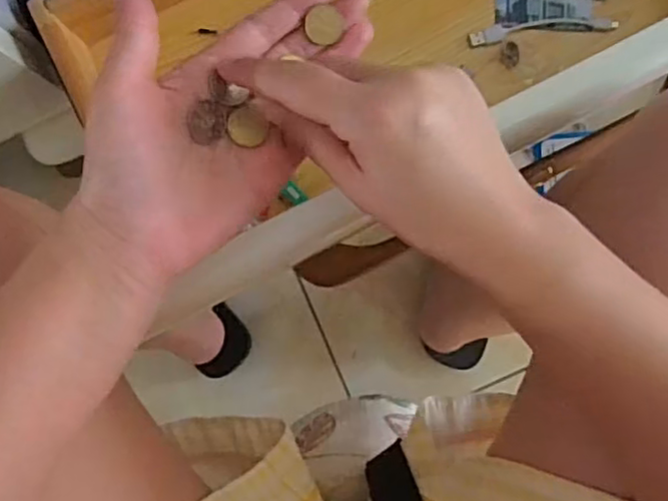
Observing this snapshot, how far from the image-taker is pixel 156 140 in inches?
10.90

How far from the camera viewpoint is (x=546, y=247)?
282 millimetres

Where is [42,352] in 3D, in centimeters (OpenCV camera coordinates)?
(-11.6, 3.9, 26.3)

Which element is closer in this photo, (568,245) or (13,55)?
(568,245)

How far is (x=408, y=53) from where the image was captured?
1.804ft

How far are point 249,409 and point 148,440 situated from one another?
1.208 ft

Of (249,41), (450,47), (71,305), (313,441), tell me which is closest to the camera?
(71,305)

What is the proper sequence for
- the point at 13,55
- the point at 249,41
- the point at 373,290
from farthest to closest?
the point at 373,290
the point at 13,55
the point at 249,41

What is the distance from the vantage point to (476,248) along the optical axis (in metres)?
0.277

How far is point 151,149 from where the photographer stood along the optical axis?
10.81 inches

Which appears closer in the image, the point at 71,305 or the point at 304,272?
the point at 71,305

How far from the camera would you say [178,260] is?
0.955 ft

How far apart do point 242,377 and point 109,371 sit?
49.4 cm

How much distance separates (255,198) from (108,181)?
6.8 cm

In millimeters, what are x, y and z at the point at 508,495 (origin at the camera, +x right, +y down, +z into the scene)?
(99, 137, 396)

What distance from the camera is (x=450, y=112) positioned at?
0.271 m

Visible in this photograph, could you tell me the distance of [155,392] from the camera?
783 millimetres

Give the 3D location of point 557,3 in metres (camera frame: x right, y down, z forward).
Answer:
(0.192, -0.213, 0.541)

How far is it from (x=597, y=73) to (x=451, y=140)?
0.568 feet

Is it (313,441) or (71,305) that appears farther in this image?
(313,441)

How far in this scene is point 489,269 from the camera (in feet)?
0.917

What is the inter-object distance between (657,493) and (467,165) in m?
0.180
